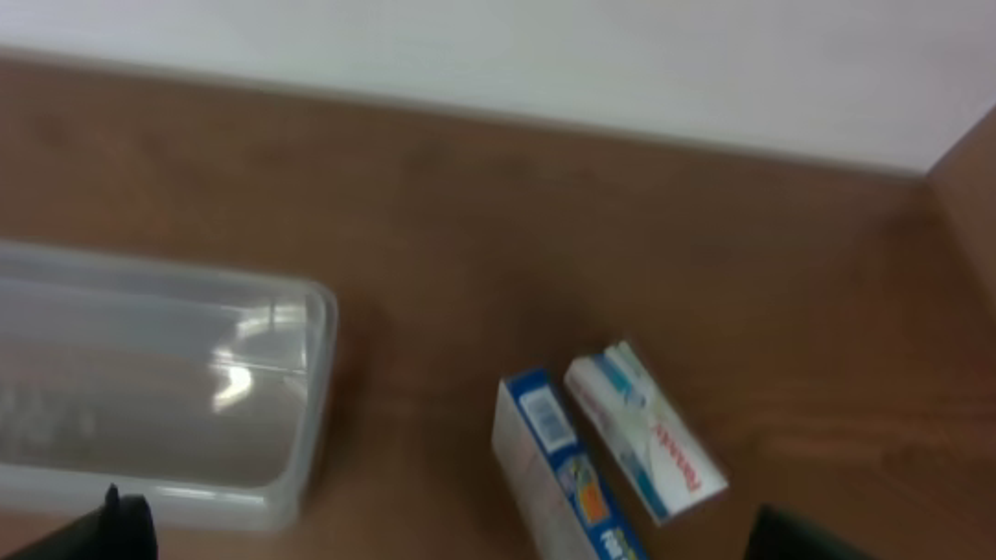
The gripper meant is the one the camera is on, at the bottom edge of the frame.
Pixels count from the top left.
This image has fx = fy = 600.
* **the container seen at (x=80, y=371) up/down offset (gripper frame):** down: 12 centimeters
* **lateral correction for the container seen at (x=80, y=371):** left
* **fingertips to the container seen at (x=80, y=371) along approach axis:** 28 centimeters
